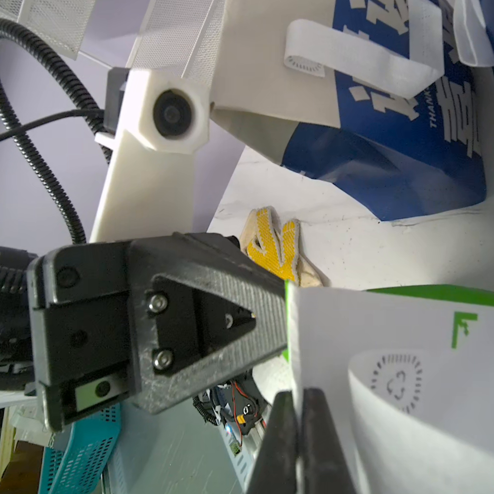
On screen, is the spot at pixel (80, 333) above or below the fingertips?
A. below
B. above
B
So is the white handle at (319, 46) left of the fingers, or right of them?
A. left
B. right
B
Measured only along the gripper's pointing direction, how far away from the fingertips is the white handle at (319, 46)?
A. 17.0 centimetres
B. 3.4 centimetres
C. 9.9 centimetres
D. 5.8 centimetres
A
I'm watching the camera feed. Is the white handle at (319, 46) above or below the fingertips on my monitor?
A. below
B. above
B
